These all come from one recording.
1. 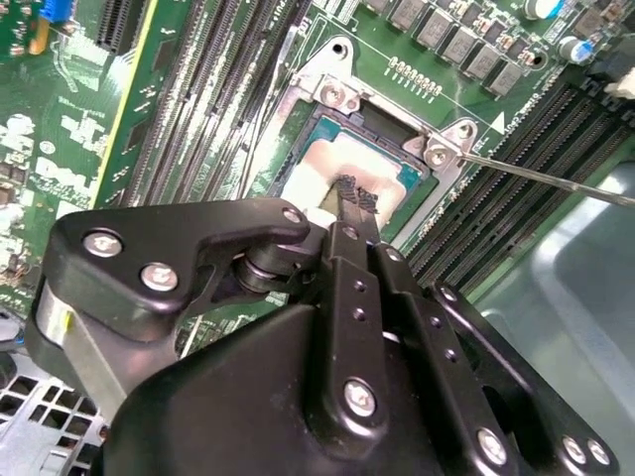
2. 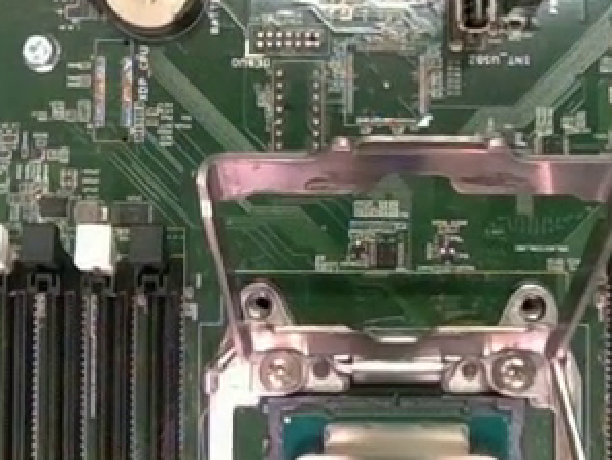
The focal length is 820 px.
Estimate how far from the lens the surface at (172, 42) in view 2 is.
171 mm

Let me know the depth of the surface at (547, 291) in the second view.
165 mm

